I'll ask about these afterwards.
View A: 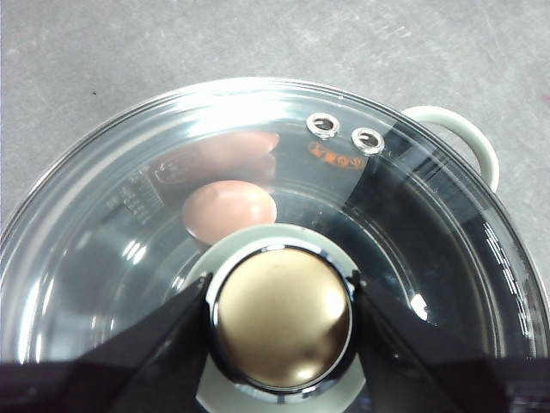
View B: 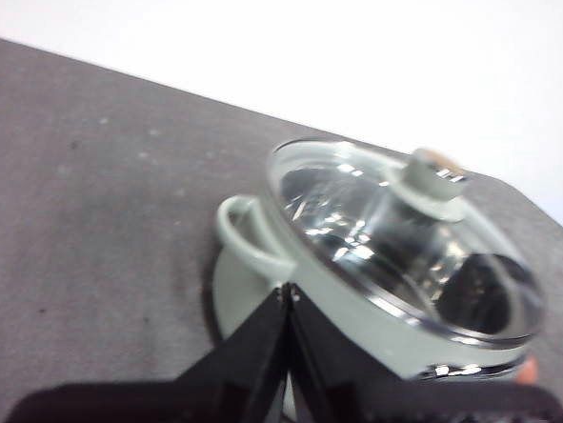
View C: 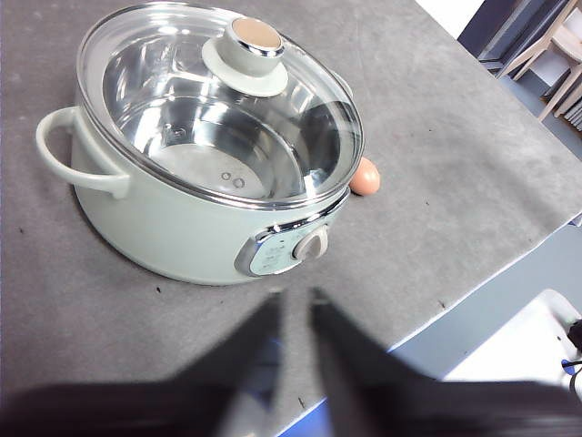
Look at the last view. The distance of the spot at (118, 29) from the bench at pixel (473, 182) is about 55.4cm.
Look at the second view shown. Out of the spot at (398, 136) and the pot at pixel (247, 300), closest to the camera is the pot at pixel (247, 300).
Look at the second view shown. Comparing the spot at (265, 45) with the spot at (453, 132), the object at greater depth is the spot at (453, 132).
